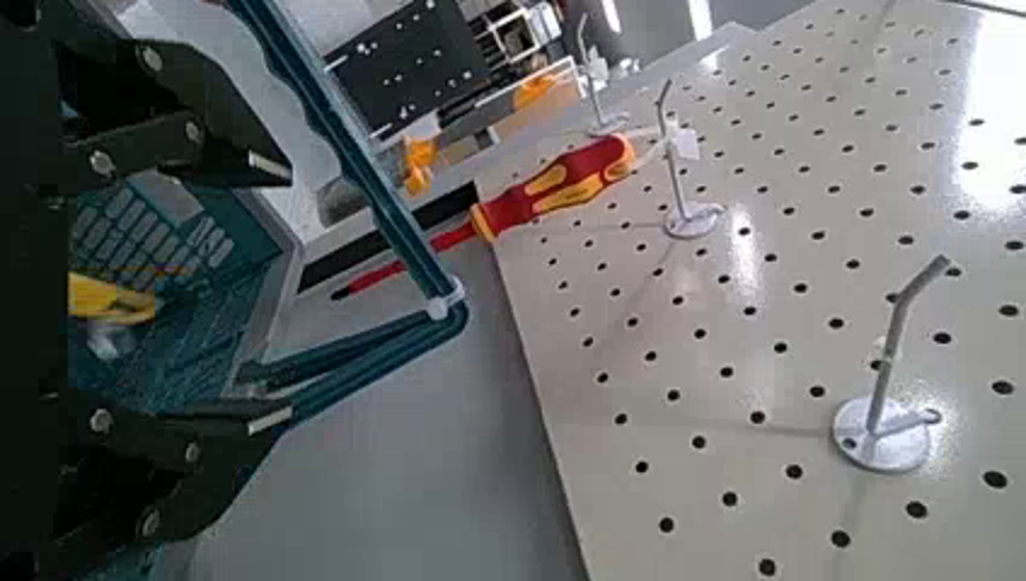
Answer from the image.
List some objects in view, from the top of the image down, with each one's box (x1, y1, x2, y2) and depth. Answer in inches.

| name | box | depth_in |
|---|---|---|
| white perforated pegboard | [496, 0, 1026, 581] | 10.4 |
| black pegboard | [327, 0, 489, 138] | 156.6 |
| yellow object | [513, 75, 557, 109] | 17.4 |
| red yellow screwdriver | [341, 136, 634, 295] | 11.5 |
| yellow object | [404, 138, 438, 196] | 17.8 |
| yellow object | [525, 165, 566, 196] | 11.6 |
| yellow object | [532, 174, 603, 213] | 11.6 |

